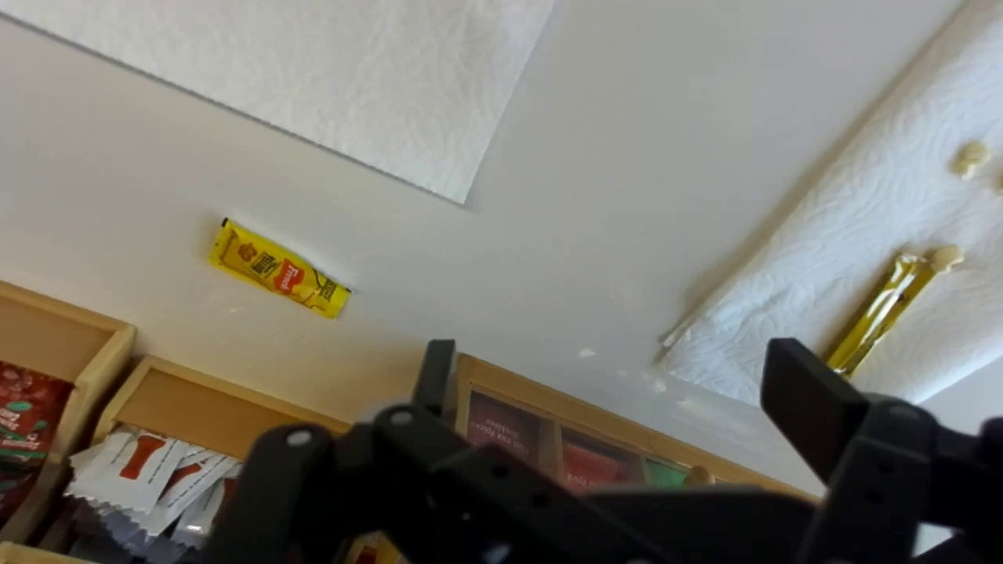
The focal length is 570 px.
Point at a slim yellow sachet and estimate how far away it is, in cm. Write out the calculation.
Pixel: (252, 257)
Edges: (216, 239), (343, 304)
Apparent span = √((343 − 216)² + (304 − 239)²) = 143 px
True span ≈ 7.8 cm
Distance = focal length × true span / apparent span = 570 × 7.8 / 143 = 31.1 cm
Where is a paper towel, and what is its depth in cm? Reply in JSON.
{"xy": [889, 202], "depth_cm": 30.4}
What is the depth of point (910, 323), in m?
0.353
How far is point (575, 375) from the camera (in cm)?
38.3
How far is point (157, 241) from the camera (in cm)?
32.4
